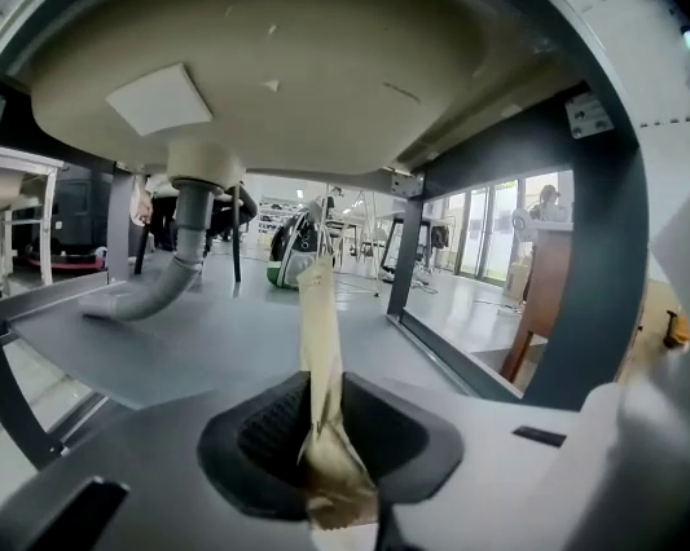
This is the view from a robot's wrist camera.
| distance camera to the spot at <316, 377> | 4 inches |
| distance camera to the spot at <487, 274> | 160 inches |
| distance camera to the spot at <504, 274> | 144 inches |
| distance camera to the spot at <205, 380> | 5 inches |
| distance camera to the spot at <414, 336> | 13 inches |
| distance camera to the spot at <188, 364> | 6 inches |
